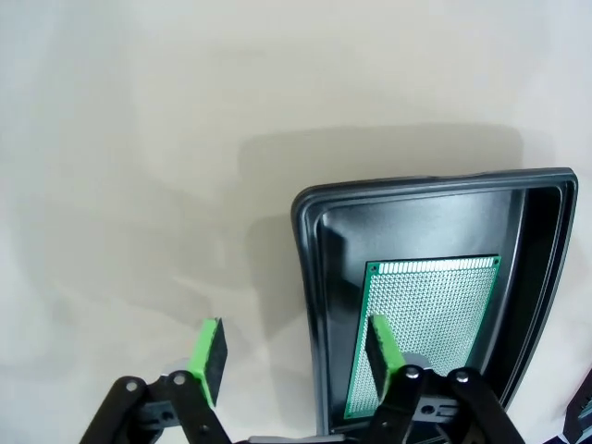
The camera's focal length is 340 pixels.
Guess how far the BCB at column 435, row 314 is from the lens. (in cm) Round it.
Maybe 17 cm.

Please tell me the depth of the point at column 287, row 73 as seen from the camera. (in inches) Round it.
Somewhere near 5 in.

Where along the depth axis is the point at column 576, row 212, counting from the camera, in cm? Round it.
Its depth is about 16 cm.

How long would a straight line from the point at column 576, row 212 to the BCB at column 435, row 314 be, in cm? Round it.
Looks like 12 cm.

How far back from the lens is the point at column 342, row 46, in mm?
I'd estimate 120 mm.

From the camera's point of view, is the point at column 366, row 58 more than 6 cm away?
yes

